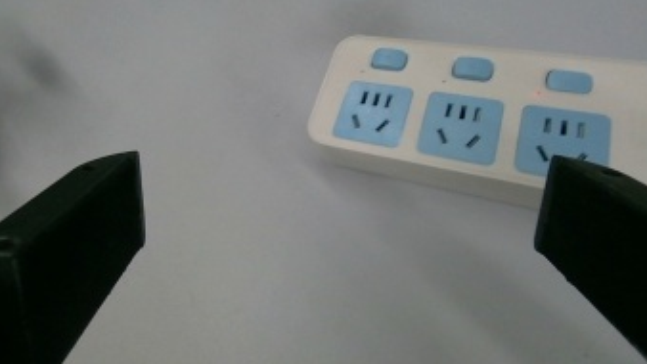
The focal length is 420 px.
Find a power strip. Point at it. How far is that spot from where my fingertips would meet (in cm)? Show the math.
Where the fingertips would meet: pixel (328, 158), depth ≈ 11.2 cm
Power strip: pixel (446, 115), depth ≈ 19.8 cm
Forward = object depth - fingertip depth = 19.8 - 11.2 = 8.6 cm
Right of the fingertips ≈ 6.3 cm
Down from the fingertips ≈ -1.5 cm
Distance = √(forward² + right² + down²) = √(8.6² + 6.3² + (-1.5)²) = 10.8 cm
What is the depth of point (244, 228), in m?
0.23
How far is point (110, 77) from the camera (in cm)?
32.2
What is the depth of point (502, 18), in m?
0.24
